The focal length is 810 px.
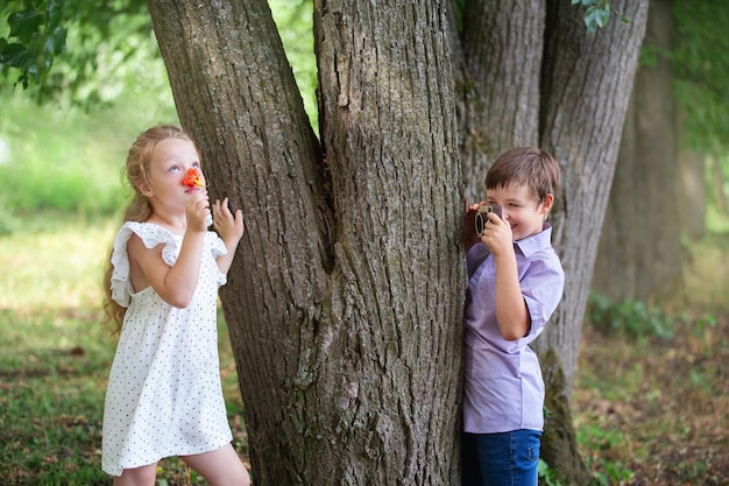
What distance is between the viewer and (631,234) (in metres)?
9.16

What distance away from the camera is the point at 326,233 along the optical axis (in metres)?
3.03

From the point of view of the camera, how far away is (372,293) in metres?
2.91

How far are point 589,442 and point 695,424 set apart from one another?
98cm

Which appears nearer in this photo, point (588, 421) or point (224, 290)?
point (224, 290)

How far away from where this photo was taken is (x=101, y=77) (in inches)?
314

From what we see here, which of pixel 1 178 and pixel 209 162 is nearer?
pixel 209 162

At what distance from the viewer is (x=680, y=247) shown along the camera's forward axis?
977 cm

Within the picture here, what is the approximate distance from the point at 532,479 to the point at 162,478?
1806mm

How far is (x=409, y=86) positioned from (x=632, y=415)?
415 centimetres

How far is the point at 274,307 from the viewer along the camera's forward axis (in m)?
2.97

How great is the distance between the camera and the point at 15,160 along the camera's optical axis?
15.6 meters

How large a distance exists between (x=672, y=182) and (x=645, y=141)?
611 mm

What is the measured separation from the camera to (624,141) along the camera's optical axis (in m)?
9.16

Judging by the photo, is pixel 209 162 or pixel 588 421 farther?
pixel 588 421

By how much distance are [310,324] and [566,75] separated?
216 centimetres

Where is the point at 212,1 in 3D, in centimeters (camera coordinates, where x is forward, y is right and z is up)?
(292, -55, 87)

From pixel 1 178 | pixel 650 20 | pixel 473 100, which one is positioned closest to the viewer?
pixel 473 100

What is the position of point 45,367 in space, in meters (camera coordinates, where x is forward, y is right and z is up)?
(6.29, -2.48, -0.97)

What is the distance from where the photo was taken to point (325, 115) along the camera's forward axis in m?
3.01

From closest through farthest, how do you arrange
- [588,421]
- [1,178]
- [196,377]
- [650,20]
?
[196,377] → [588,421] → [650,20] → [1,178]

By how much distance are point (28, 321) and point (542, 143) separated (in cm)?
575

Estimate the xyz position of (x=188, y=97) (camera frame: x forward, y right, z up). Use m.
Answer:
(2.96, -0.65, 0.53)
